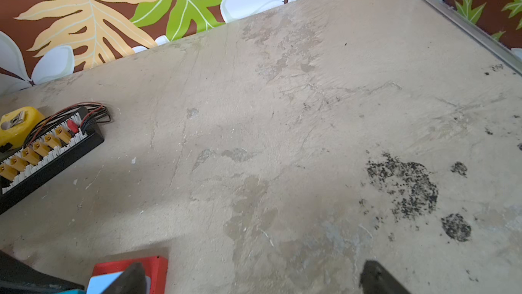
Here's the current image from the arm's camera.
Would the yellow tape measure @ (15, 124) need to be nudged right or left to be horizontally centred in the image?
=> right
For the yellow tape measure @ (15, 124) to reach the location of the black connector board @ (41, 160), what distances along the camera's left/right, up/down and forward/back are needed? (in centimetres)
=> 6 cm right; 4 cm down; 4 cm back
